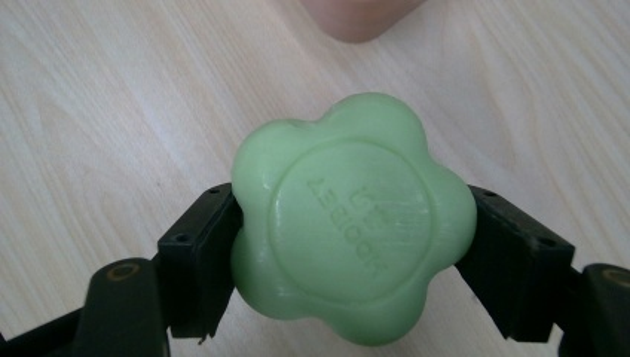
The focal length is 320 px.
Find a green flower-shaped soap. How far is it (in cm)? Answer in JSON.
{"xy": [360, 211], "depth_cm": 7.1}
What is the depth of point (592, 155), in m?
0.15
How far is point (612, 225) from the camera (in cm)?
15.4
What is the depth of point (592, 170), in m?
0.15
